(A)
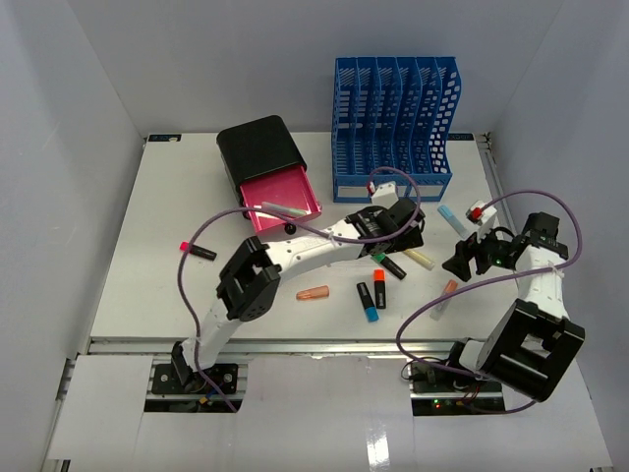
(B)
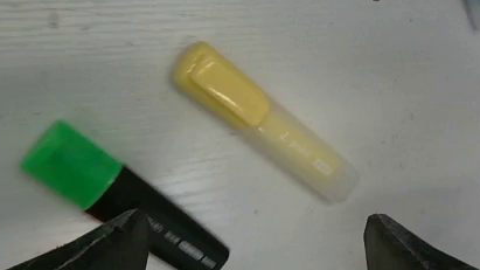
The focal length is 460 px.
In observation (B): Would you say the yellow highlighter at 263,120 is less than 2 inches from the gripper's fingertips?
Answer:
No
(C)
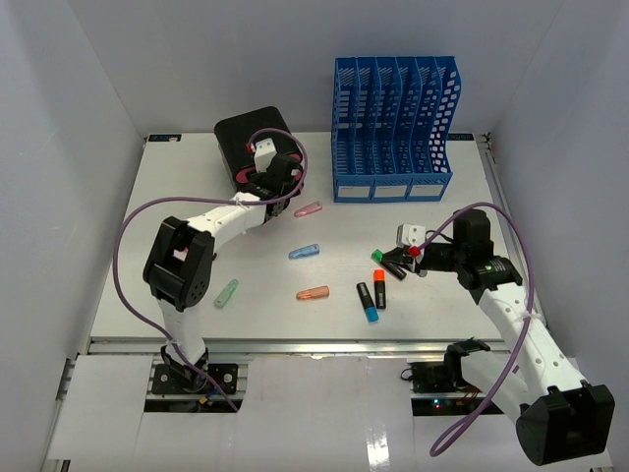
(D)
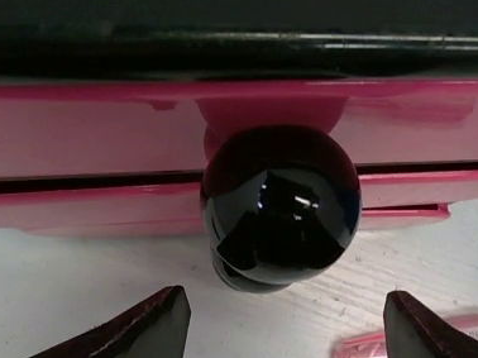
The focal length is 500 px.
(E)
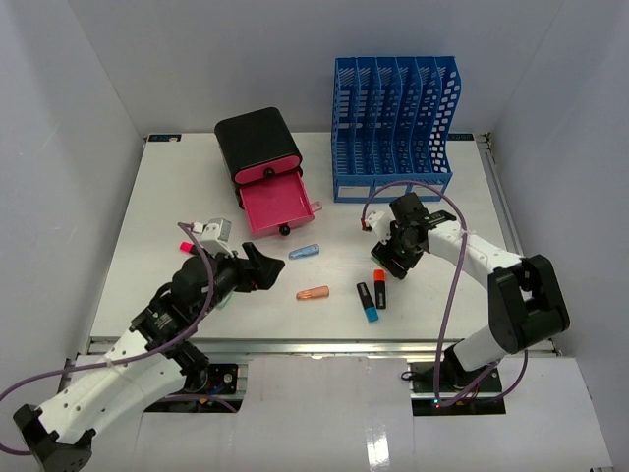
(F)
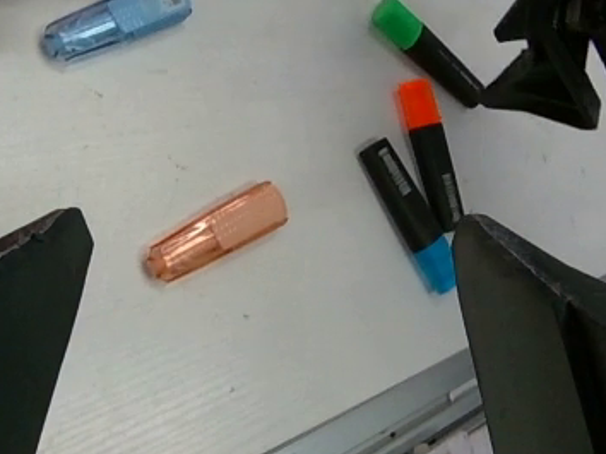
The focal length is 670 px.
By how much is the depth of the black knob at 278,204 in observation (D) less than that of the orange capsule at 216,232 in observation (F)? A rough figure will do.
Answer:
10 inches
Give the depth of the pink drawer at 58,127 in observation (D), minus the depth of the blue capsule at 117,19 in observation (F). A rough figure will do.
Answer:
-10 inches
